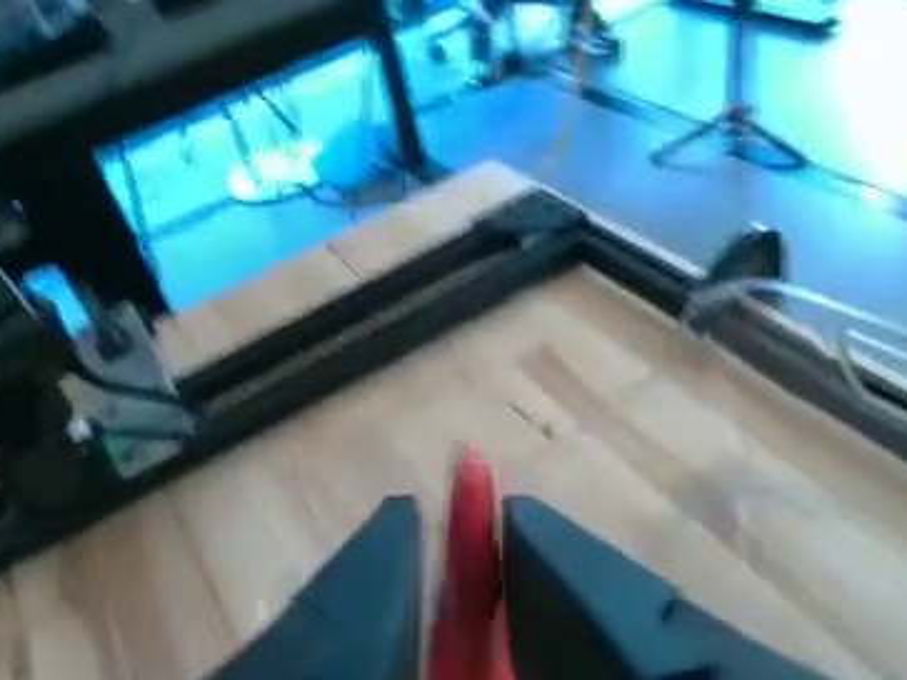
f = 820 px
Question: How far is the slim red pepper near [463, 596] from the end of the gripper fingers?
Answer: The fingertips are 0.9 cm from the slim red pepper near [463, 596].

